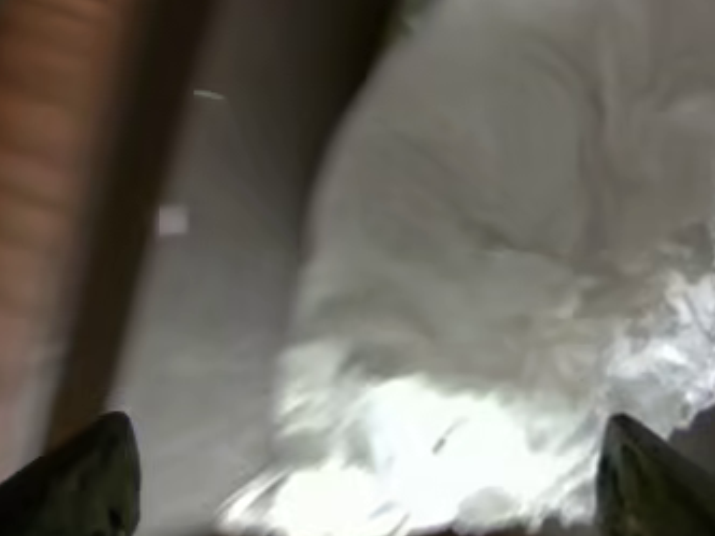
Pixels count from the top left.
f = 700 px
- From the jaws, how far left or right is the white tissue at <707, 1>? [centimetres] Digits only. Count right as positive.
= +7.0
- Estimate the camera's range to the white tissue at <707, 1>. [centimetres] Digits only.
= 14.1
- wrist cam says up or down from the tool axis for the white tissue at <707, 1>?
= up
